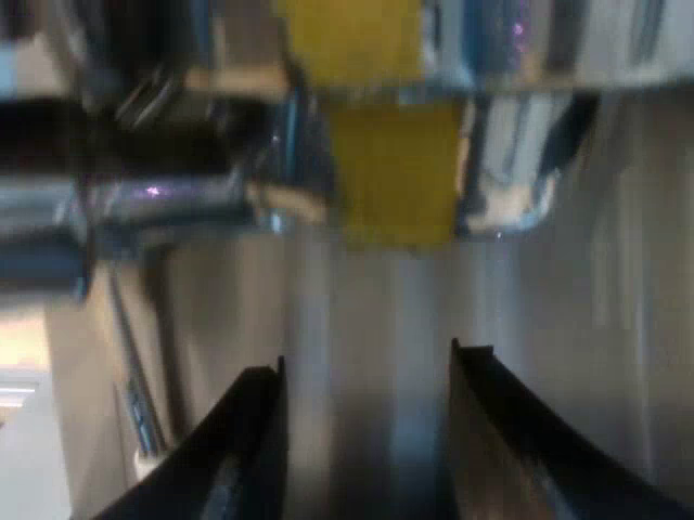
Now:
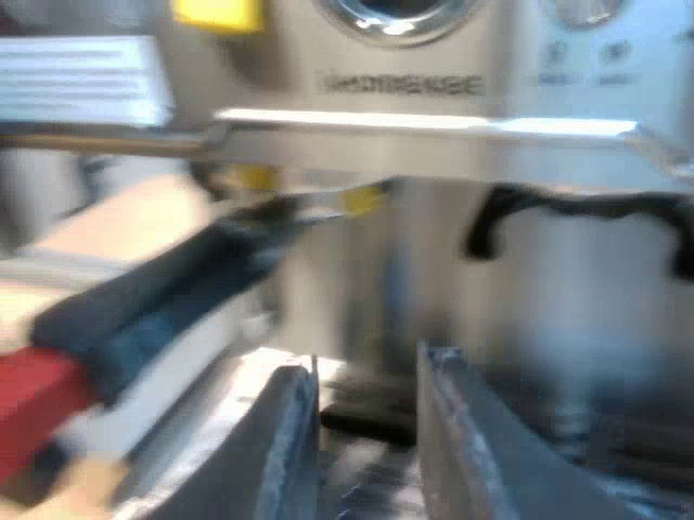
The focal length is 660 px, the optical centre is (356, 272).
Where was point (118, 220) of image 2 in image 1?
out of view
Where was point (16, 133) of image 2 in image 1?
out of view
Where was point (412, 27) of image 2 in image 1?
out of view
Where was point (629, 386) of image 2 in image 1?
out of view
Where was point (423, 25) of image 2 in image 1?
out of view
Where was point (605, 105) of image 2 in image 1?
out of view
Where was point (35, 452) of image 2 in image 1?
out of view
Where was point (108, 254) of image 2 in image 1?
out of view
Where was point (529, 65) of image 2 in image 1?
out of view
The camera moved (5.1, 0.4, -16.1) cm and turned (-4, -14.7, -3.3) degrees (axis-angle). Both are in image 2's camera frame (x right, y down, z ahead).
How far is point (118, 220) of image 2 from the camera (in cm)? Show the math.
Same point in image 1: out of view, so can't triangulate
Depth by eye ≈ 70.9 cm
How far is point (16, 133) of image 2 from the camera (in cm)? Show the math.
Same point in image 1: out of view, so can't triangulate
Depth by eye ≈ 21.7 cm
